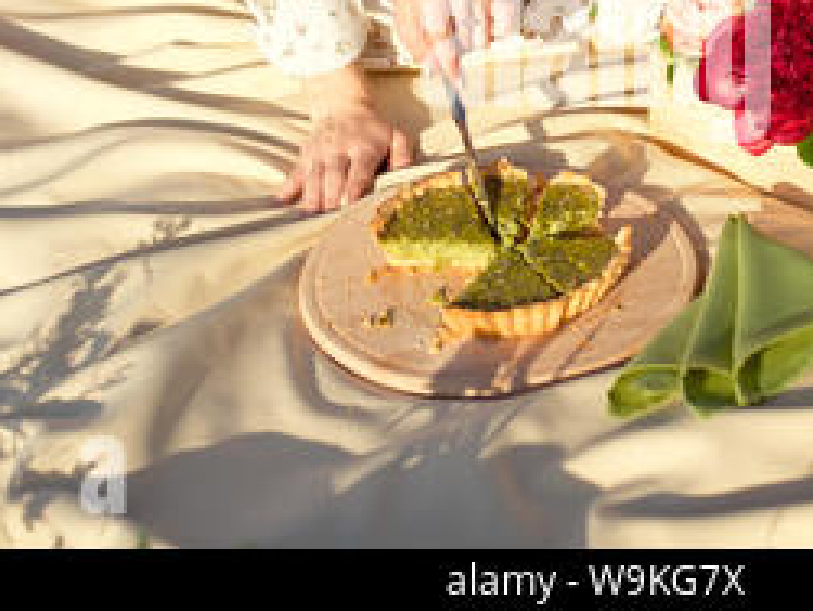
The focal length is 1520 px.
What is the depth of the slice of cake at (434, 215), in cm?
203.1
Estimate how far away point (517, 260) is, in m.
2.020
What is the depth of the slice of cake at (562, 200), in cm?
206.8
